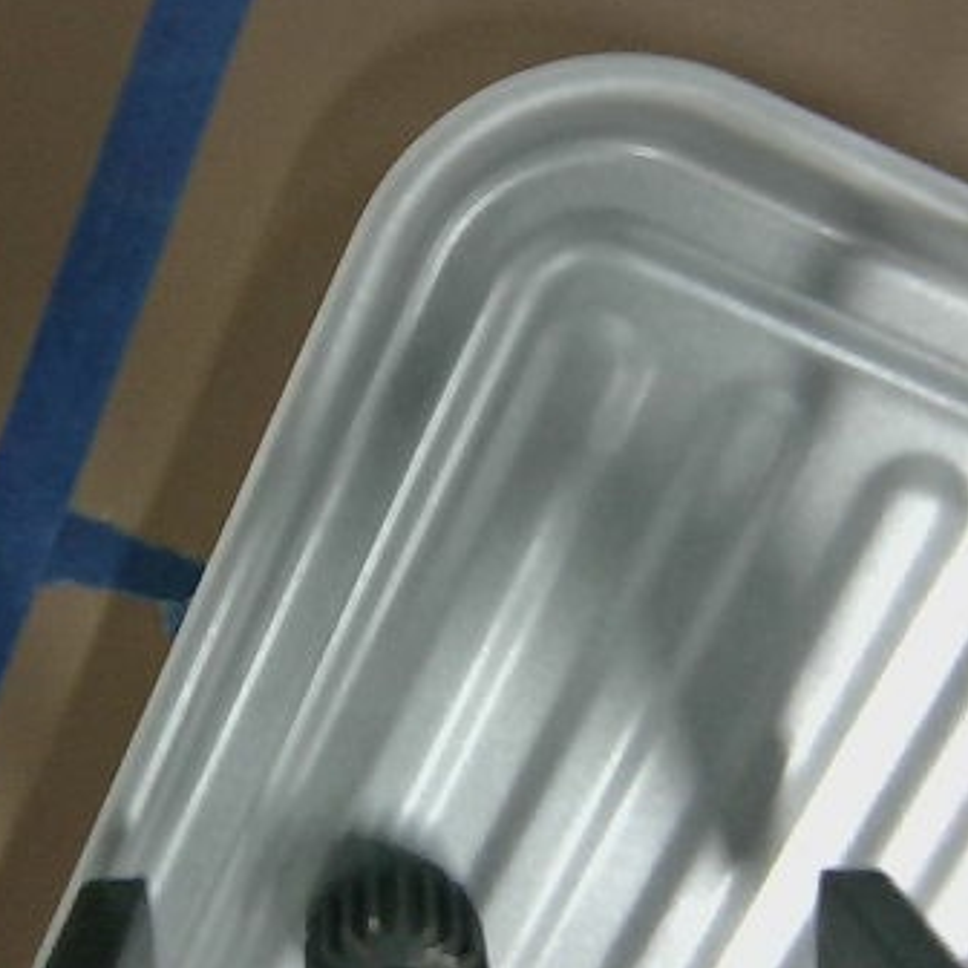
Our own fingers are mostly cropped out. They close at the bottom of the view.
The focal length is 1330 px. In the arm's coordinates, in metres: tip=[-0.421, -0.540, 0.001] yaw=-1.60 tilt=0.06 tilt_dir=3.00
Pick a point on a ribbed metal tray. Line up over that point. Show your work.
Ribbed metal tray: at (741, 514)
Where the gripper would land: (481, 935)
Offset right in the image ≈ 0.029 m
Offset up in the image ≈ 0.052 m
Image right, in the arm's axes = (cos(yaw), sin(yaw)) = (cos(-1.60), sin(-1.60)) = (-0.029, -1.000)
Image up, in the arm's axes = (-sin(yaw), cos(yaw)) = (1.000, -0.029)
Move = offset right × image right + offset up × image up = 0.029 × (-0.029, -1.000) + 0.052 × (1.000, -0.029) = (0.051, -0.031) m
Goal = tip + move = (-0.421, -0.540) + (0.051, -0.031) = (-0.370, -0.571) m
Length of the move = √(0.051² + (-0.031)²) = 0.060 m
Lined up before the move (within 0.02 m)? 0.060 ≥ 0.02, so no
